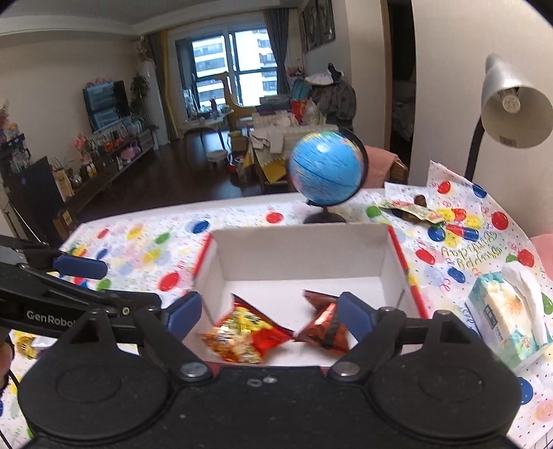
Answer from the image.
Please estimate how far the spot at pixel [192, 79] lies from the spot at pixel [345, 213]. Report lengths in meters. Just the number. 4.87
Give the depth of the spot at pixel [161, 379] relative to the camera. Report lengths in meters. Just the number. 0.05
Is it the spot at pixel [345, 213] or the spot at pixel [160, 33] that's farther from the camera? spot at pixel [160, 33]
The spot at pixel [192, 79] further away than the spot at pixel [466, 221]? Yep.
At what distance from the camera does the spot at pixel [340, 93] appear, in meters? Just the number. 1.75
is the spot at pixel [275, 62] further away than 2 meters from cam Yep.
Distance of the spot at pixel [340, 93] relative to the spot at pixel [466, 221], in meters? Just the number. 1.69
